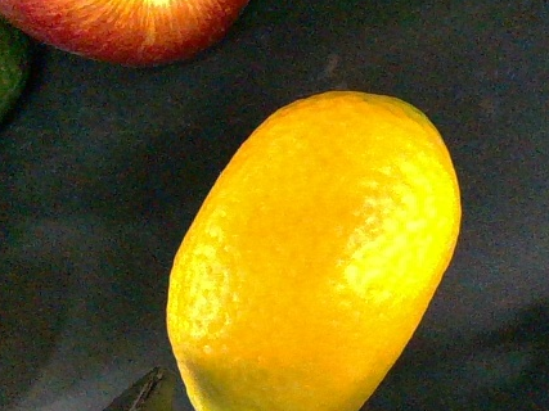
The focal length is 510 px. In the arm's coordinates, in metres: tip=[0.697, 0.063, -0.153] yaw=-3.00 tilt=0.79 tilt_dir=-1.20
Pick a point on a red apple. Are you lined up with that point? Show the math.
Red apple: pixel (117, 3)
Spot straight below the gripper: (374, 388)
Error right in the picture ≈ -0.051 m
Error up in the picture ≈ 0.078 m
Picture right, in the arm's axes = (cos(yaw), sin(yaw)) = (cos(-3.00), sin(-3.00)) = (-0.990, -0.141)
Picture up, in the arm's axes = (-sin(yaw), cos(yaw)) = (0.141, -0.990)
Move = error right × picture right + error up × picture up = -0.051 × (-0.990, -0.141) + 0.078 × (0.141, -0.990) = (0.061, -0.070) m
Target = tip + move = (0.697, 0.063) + (0.061, -0.070) = (0.758, -0.007) m
Distance to move = √(0.061² + (-0.070)²) = 0.093 m
Lined up (within 0.02 m)? 0.093 ≥ 0.02, so no
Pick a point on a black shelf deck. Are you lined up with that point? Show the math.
Black shelf deck: pixel (540, 152)
Spot straight below the gripper: (374, 388)
Error right in the picture ≈ 0.040 m
Error up in the picture ≈ 0.062 m
Picture right, in the arm's axes = (cos(yaw), sin(yaw)) = (cos(-3.00), sin(-3.00)) = (-0.990, -0.141)
Picture up, in the arm's axes = (-sin(yaw), cos(yaw)) = (0.141, -0.990)
Move = error right × picture right + error up × picture up = 0.040 × (-0.990, -0.141) + 0.062 × (0.141, -0.990) = (-0.031, -0.067) m
Target = tip + move = (0.697, 0.063) + (-0.031, -0.067) = (0.666, -0.004) m
Distance to move = √((-0.031)² + (-0.067)²) = 0.074 m
Lined up (within 0.02 m)? 0.074 ≥ 0.02, so no
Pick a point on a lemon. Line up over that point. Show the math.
Lemon: pixel (315, 269)
Spot straight below the gripper: (374, 388)
Error right in the picture ≈ -0.007 m
Error up in the picture ≈ 0.020 m
Picture right, in the arm's axes = (cos(yaw), sin(yaw)) = (cos(-3.00), sin(-3.00)) = (-0.990, -0.141)
Picture up, in the arm's axes = (-sin(yaw), cos(yaw)) = (0.141, -0.990)
Move = error right × picture right + error up × picture up = -0.007 × (-0.990, -0.141) + 0.020 × (0.141, -0.990) = (0.010, -0.019) m
Target = tip + move = (0.697, 0.063) + (0.010, -0.019) = (0.707, 0.044) m
Distance to move = √(0.010² + (-0.019)²) = 0.021 m
Lined up before the move (within 0.02 m)? 0.021 ≥ 0.02, so no
